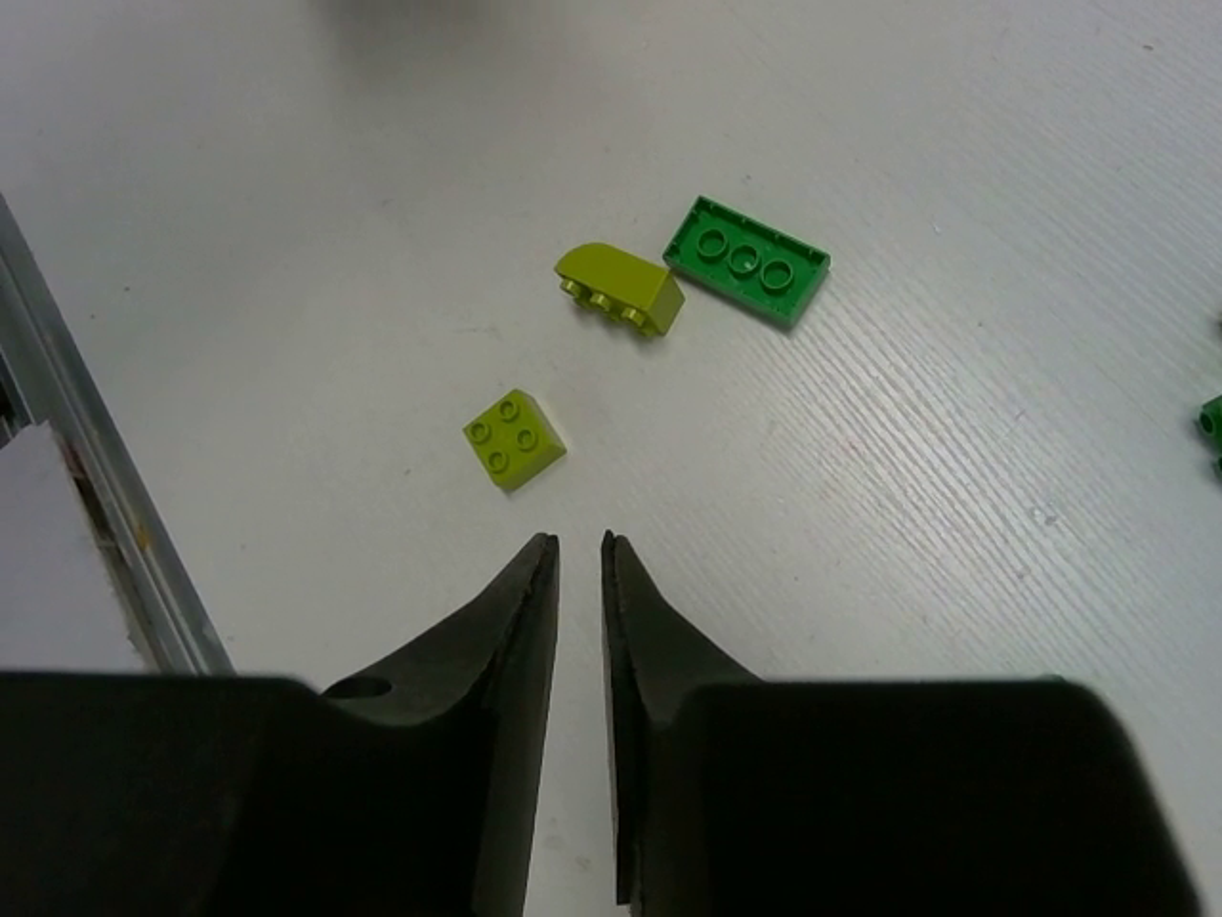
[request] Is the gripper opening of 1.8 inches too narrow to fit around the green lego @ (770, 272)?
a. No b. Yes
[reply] a
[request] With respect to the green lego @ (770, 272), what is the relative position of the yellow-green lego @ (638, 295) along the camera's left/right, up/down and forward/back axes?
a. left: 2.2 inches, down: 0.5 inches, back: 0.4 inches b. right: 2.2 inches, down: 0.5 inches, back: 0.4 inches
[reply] a
